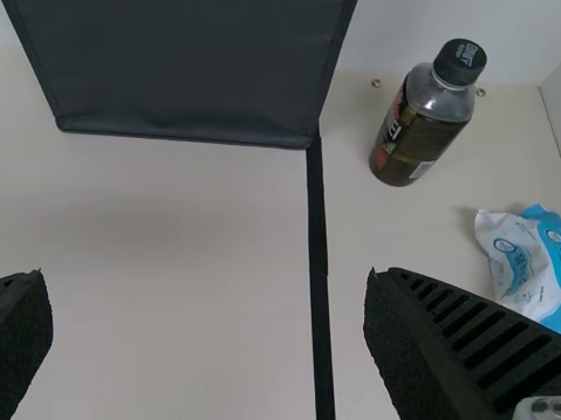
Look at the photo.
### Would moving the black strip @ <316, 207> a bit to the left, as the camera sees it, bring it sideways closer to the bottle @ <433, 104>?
No.

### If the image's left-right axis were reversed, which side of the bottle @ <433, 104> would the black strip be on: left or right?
Right.

